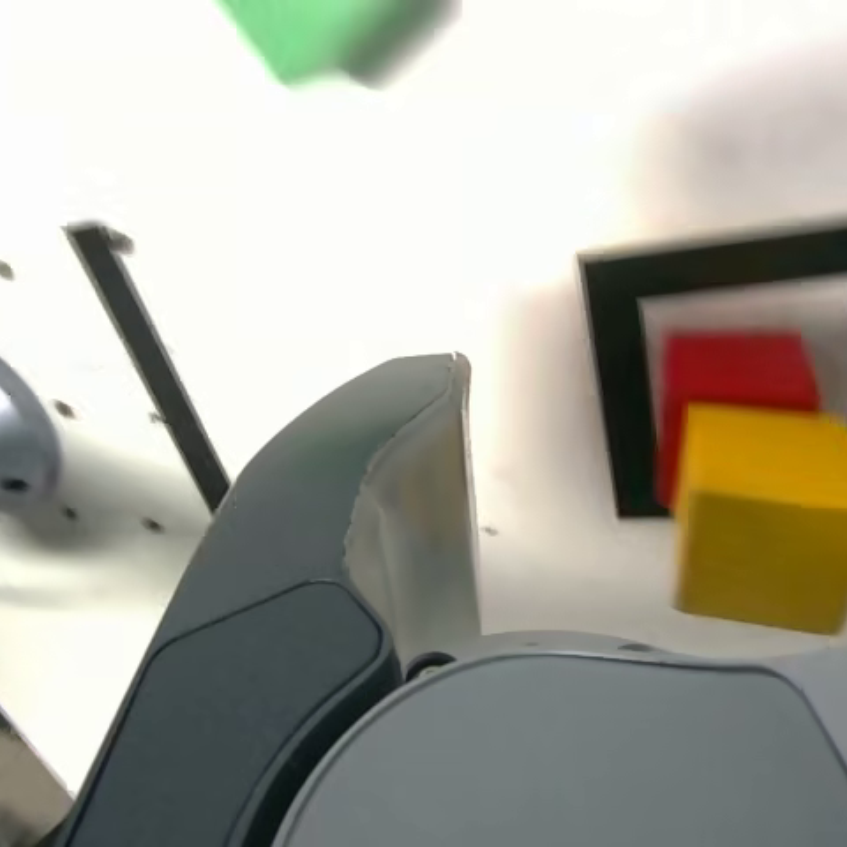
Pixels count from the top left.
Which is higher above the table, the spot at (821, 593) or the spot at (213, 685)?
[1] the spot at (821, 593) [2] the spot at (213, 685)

[2] the spot at (213, 685)

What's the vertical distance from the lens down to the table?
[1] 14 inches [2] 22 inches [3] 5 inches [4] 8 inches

[4] 8 inches

